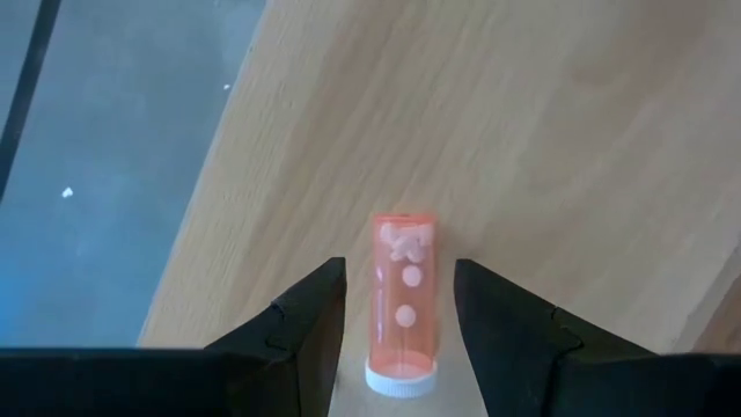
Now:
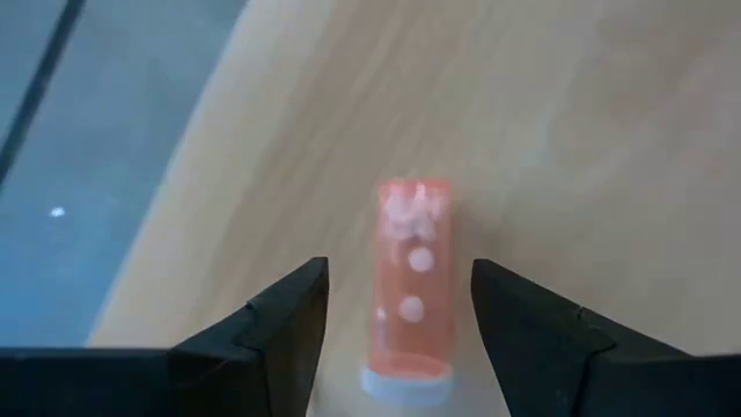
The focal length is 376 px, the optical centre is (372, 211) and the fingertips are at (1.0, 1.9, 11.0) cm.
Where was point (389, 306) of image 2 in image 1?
[386, 314]
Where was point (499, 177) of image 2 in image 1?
[477, 201]
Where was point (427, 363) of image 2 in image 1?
[418, 362]
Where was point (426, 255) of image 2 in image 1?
[416, 272]
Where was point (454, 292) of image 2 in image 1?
[440, 299]
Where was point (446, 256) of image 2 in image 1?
[432, 271]
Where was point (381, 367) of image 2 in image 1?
[380, 367]
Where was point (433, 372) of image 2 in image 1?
[423, 370]
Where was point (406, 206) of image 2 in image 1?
[398, 234]
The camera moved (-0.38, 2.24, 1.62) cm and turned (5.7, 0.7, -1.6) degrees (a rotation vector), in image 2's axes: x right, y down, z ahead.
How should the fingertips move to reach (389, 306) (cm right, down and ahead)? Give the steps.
Same point in image 1: (386, 314)
Lens distortion: small
With the camera's turn undone = (386, 314) rotated by (-5.7, -0.7, 1.6) degrees = (378, 356)
Disparity in y = 356 - 306 = 50 px
Pixels from centre = 356 - 211 = 145 px
Depth = (focal length * move down - pixels from centre * move ahead) / disparity = (376 * 2.24 - 145 * 1.62) / 50 = (842.24 - 234.9) / 50 = 607.34 / 50 = 12.1 cm
Right of the camera = (x - centre x) * depth / focal length = (389 - 372) * 12.1 / 376 = 0.5 cm
Down from the camera = (y - centre y) * depth / focal length = (306 - 211) * 12.1 / 376 = 3.1 cm
Offset = (right, down, depth) - fingertips = (0.5, 3.1, 12.1) - (1.0, 1.9, 11.0) = (-0.5, 1.2, 1.1) cm
Would the fingertips close on that exact spot? maybe
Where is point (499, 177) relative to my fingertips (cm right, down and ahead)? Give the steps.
Same point in image 1: (477, 201)
Lens distortion: small
With the camera's turn undone = (477, 201) rotated by (-5.7, -0.7, 1.6) degrees = (472, 241)
Disparity in y = 241 - 177 = 64 px
Pixels from centre = 241 - 211 = 30 px
Depth = (focal length * move down - pixels from centre * move ahead) / disparity = (376 * 2.24 - 30 * 1.62) / 64 = (842.24 - 48.6) / 64 = 793.64 / 64 = 12.4 cm
Right of the camera = (x - centre x) * depth / focal length = (499 - 372) * 12.4 / 376 = 4.2 cm
Down from the camera = (y - centre y) * depth / focal length = (177 - 211) * 12.4 / 376 = -1.1 cm
Offset = (right, down, depth) - fingertips = (4.2, -1.1, 12.4) - (1.0, 1.9, 11.0) = (3.2, -3.0, 1.4) cm
Would the fingertips close on that exact spot? no
